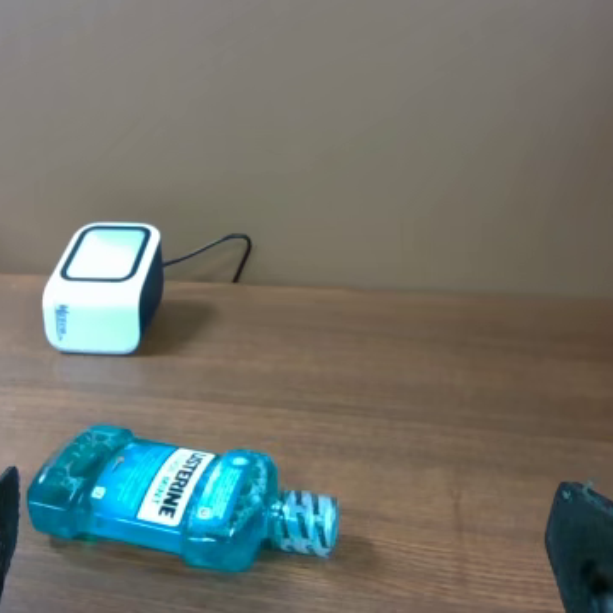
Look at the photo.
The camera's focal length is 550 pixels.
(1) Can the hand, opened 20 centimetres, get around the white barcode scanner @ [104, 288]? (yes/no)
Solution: Yes.
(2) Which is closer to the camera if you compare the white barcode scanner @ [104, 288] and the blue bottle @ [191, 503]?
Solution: The blue bottle sits closer.
